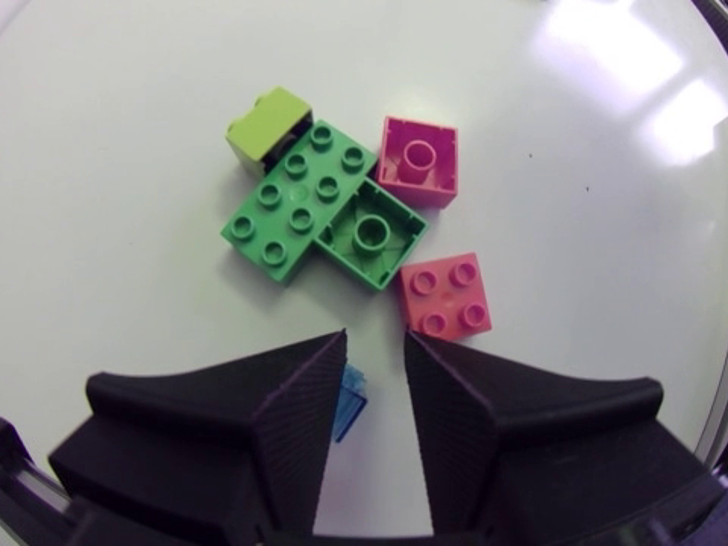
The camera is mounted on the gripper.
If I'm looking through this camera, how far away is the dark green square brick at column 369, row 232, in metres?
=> About 0.131 m from the camera.
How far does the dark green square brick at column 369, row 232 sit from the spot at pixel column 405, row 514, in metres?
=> 0.130 m or so.
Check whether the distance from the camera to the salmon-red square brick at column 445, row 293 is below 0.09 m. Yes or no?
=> no
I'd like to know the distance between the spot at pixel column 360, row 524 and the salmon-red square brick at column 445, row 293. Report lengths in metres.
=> Around 0.115 m, point to point.
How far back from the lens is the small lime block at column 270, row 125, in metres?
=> 0.119 m or so.
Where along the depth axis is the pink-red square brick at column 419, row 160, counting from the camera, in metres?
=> About 0.136 m.
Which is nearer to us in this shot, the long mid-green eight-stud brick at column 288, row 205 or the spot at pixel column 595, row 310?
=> the long mid-green eight-stud brick at column 288, row 205
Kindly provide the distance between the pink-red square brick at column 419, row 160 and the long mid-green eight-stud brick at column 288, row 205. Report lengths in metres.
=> My estimate is 0.057 m.
